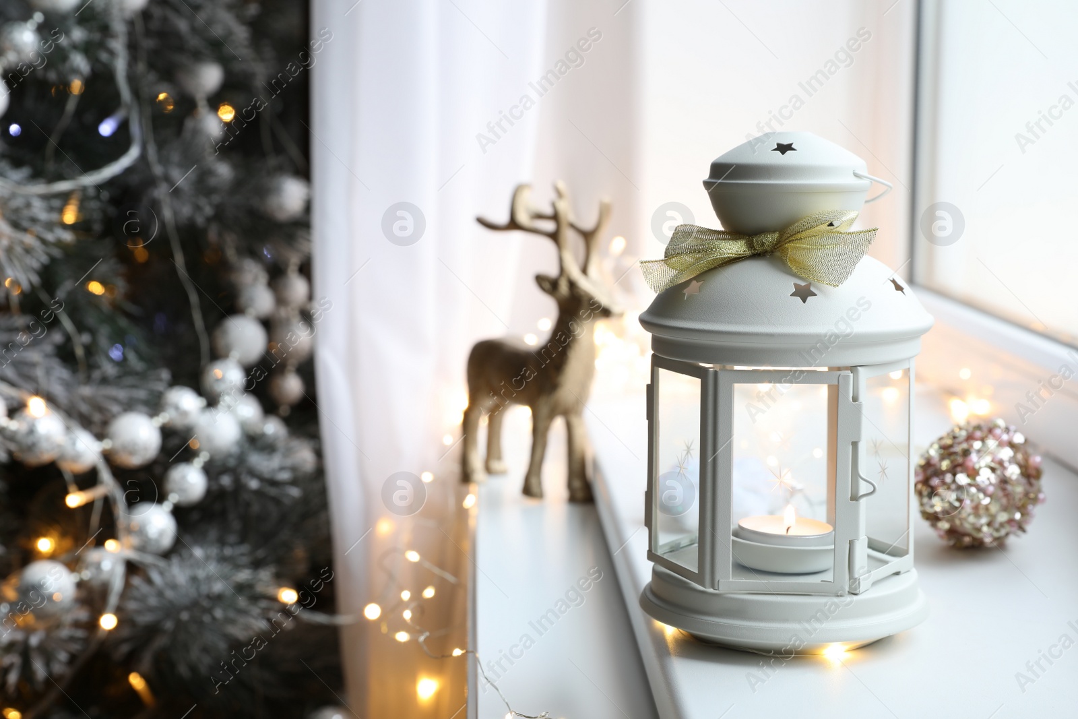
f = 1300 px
Q: So how far is the tea light candle at (784, 544) from the glittery sequin ball ornament at (979, 484)?
A: 11.9cm B: 3.5cm C: 6.5cm
A: A
Q: Tell me how far into the scene the glittery sequin ball ornament sits, measured from the camera.
A: 39.2cm B: 26.3cm C: 87.1cm D: 58.4cm
A: D
Q: hey which is further back, the golden reindeer figurine or the lantern dome lid at (787, 318)
A: the lantern dome lid B: the golden reindeer figurine
A: B
Q: How much distance separates the camera from the gold ribbon bow?
A: 94.4cm B: 49.4cm C: 180.2cm D: 25.9cm
A: B
Q: pixel (441, 227) vs the tea light candle, which is further away
A: the tea light candle B: pixel (441, 227)
A: B
Q: Order pixel (1065, 399) and pixel (108, 381) by distance to the camera: which is closest?
A: pixel (1065, 399) B: pixel (108, 381)
A: A
Q: Guess how far pixel (628, 11) is from the lens.
A: 187.2cm B: 93.7cm C: 66.2cm D: 132.4cm
A: B
Q: Based on this photo, what's the distance between the lantern dome lid at (787, 318) and the golden reindeer figurine at (547, 362)?
A: 10.0cm B: 17.8cm C: 31.9cm
A: C
